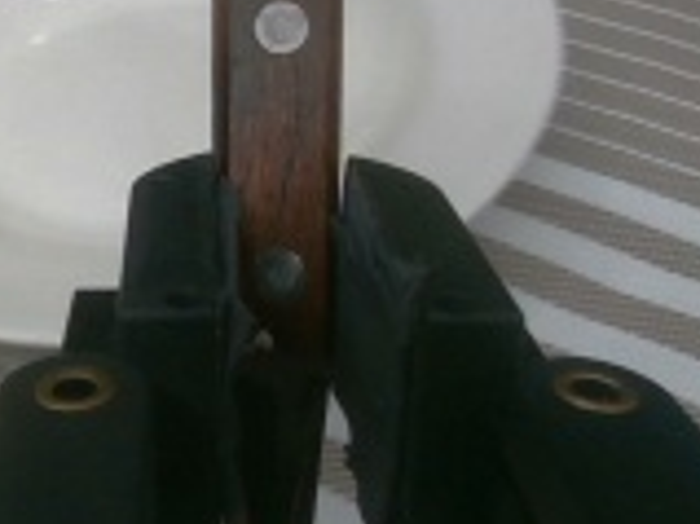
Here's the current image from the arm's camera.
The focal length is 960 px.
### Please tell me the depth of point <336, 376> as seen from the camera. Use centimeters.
Point <336, 376> sits about 9.1cm away.

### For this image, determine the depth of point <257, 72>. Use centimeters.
Approximately 8.8cm.

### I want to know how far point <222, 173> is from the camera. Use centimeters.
Somewhere near 8.8cm.

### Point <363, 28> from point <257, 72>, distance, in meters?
About 0.195m, straight-line.

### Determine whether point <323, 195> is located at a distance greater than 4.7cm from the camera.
Yes

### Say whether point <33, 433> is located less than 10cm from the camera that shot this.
Yes

